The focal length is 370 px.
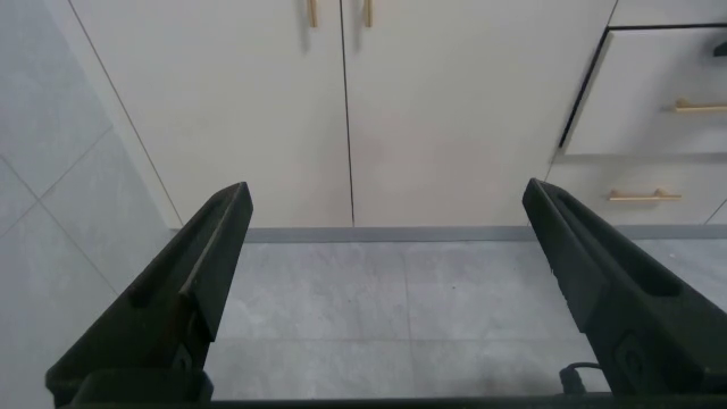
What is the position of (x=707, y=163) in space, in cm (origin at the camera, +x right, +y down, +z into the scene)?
(71.6, -9.8, 75.5)

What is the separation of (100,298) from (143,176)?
26.3cm

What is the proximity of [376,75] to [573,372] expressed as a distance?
2.039 ft

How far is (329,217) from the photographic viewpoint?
0.87 m

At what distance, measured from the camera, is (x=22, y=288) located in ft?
1.61

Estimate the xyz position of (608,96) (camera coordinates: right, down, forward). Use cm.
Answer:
(43.4, -20.1, 64.4)

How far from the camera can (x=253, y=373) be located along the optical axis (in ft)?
2.43

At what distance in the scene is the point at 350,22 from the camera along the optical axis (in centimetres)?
56.1

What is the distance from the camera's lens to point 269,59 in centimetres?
60.3

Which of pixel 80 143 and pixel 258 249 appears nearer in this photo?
pixel 80 143

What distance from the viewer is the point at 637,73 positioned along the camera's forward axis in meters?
0.61

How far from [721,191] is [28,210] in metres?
1.31

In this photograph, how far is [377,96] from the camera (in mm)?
647

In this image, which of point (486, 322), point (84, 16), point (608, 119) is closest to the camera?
point (84, 16)

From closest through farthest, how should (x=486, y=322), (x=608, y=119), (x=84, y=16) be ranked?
(x=84, y=16), (x=608, y=119), (x=486, y=322)

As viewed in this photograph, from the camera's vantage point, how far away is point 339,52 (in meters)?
0.59

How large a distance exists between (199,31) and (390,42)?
29.9cm

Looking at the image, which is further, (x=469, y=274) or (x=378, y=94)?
(x=469, y=274)

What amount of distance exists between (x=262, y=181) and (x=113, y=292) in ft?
1.14

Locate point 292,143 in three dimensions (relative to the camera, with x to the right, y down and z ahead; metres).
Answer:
(-0.136, -0.129, 0.720)

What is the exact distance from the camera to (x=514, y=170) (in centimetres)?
76.8

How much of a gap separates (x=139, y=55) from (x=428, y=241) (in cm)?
75.0
